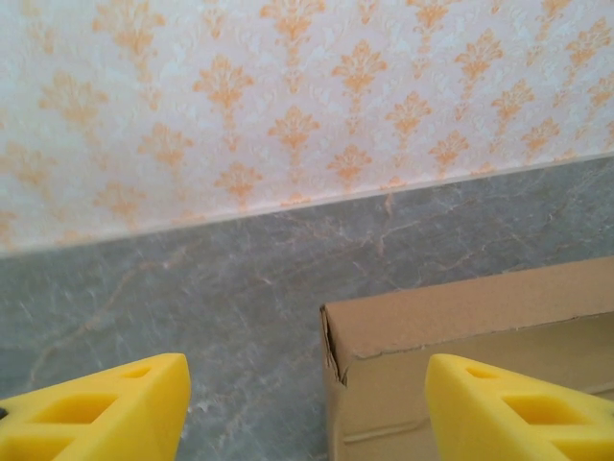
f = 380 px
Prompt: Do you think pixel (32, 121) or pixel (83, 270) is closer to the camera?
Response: pixel (32, 121)

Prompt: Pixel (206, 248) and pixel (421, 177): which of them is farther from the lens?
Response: pixel (421, 177)

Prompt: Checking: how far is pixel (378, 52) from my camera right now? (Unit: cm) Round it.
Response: around 39 centimeters

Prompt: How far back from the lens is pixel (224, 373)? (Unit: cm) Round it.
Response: around 34 centimeters

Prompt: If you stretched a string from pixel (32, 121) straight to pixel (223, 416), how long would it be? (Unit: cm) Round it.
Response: around 33 centimeters

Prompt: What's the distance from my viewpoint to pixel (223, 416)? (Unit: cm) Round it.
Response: around 32 centimeters

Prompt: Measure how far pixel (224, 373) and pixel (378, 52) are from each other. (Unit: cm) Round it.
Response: around 35 centimeters

